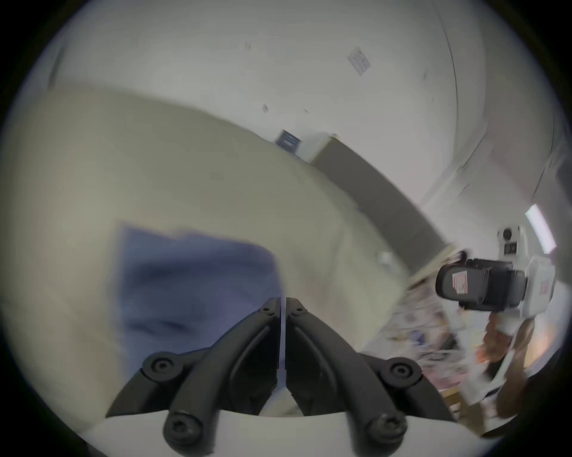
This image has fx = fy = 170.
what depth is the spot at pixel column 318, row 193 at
77.1 cm
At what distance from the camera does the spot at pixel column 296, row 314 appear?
8.5 cm
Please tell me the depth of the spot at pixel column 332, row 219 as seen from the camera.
64.4 cm
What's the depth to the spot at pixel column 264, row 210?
40.8 cm
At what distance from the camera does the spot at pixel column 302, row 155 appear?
134.9 cm
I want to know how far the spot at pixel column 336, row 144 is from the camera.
119.5 cm
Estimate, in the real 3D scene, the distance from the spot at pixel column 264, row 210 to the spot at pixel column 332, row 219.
33.3 cm
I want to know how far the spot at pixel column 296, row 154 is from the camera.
132.3 cm
